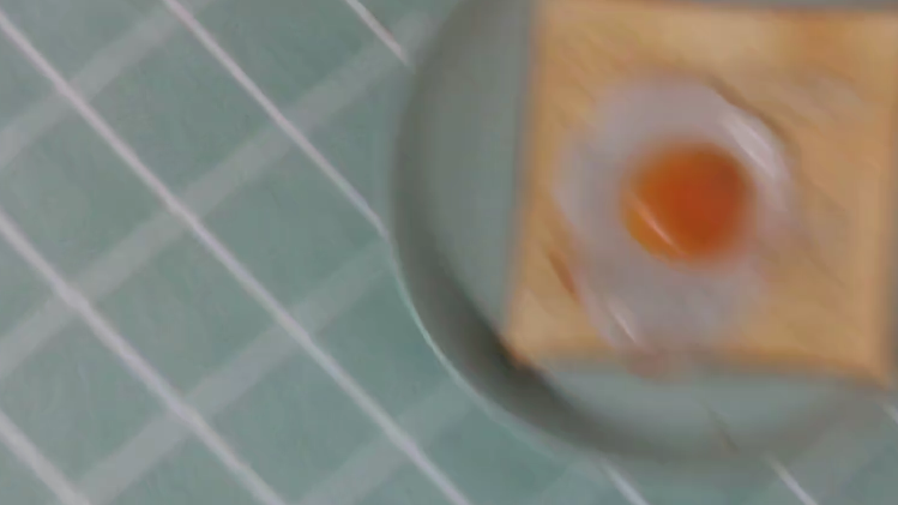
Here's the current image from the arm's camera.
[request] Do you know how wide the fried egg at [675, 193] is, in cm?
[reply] 6.4 centimeters
